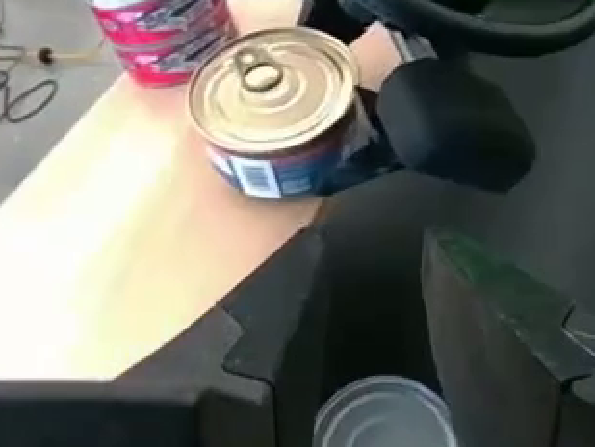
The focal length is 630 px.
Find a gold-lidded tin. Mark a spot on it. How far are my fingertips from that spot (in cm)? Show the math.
Where the fingertips would meet: at (377, 252), depth ~ 11.0 cm
Gold-lidded tin: at (272, 87), depth ~ 30.5 cm
Ahead = object depth - fingertip depth = 30.5 - 11.0 = 19.5 cm
Right of the fingertips ~ -3.3 cm
Down from the fingertips ~ -4.6 cm
Straight-line distance = sqrt(ahead**2 + right**2 + down**2) = sqrt(19.5**2 + (-3.3)**2 + (-4.6)**2) = 20.3 cm
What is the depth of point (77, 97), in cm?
227.1
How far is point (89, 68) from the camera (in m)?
2.393
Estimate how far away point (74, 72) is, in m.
2.398
